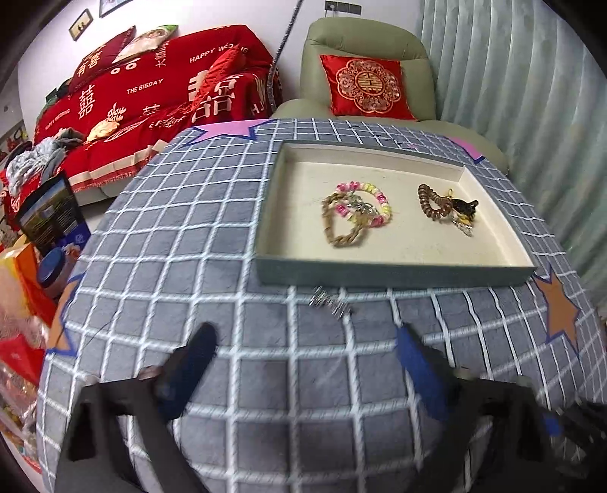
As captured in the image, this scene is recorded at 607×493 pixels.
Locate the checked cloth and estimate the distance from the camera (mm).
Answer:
[189,247], 205 mm

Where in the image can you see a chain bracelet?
(343, 227)

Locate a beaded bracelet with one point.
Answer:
(364, 205)

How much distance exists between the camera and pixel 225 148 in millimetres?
354

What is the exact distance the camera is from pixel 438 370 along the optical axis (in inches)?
2.65

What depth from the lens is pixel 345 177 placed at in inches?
11.20

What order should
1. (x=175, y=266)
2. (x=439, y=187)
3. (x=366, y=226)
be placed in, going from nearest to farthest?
(x=175, y=266) < (x=366, y=226) < (x=439, y=187)

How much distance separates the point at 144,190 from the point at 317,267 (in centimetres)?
28.9

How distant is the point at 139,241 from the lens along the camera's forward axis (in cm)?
20.9

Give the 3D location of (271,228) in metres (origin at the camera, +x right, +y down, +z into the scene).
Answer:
(-0.031, -0.028, 0.206)

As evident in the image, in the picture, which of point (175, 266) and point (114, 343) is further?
point (175, 266)

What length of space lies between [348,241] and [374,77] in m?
1.071

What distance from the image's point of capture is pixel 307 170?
0.295m

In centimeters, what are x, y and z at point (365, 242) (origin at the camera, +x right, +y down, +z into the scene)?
(5.5, -1.6, 21.1)

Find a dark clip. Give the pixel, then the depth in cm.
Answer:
(465, 207), 23.1 cm

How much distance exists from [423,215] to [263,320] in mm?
206

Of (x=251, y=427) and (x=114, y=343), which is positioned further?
(x=114, y=343)

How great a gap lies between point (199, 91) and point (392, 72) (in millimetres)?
940

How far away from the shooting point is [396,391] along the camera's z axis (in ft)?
0.426

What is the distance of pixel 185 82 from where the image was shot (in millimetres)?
997

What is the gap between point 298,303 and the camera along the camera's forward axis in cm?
17.2
